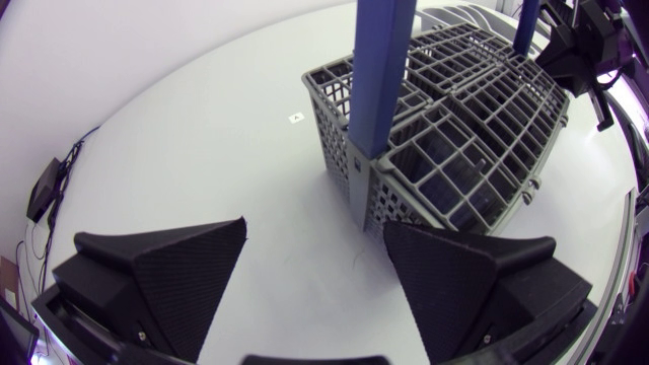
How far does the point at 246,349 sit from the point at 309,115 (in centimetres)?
27.9

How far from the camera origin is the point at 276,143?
0.911ft

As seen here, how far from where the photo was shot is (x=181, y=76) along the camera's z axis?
0.440 meters

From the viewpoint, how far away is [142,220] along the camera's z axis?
24.2 cm

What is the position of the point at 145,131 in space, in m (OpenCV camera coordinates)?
(-0.324, -0.065, 0.349)

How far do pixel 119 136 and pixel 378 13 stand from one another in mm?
546

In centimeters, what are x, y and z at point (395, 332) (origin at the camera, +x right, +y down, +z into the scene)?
(6.8, 14.0, 14.7)

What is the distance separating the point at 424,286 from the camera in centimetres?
6.5

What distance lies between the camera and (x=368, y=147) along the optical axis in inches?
3.92

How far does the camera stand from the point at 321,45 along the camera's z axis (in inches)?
15.94

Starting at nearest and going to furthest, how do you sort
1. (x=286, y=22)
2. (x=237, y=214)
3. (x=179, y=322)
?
1. (x=179, y=322)
2. (x=237, y=214)
3. (x=286, y=22)

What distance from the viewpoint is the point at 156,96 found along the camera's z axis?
41.5 centimetres

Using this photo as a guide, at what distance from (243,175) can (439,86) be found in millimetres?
218

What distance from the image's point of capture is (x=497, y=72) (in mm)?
130

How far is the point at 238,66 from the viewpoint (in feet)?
1.326

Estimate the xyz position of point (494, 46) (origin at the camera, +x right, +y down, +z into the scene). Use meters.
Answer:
(0.179, -0.119, 0.153)

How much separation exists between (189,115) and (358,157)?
0.341m

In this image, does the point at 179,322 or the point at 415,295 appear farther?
the point at 415,295

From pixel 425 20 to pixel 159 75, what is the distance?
2.085 feet

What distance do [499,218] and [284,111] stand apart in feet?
0.921

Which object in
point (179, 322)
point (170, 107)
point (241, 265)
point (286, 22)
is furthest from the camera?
point (286, 22)

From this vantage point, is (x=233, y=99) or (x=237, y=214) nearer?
(x=237, y=214)
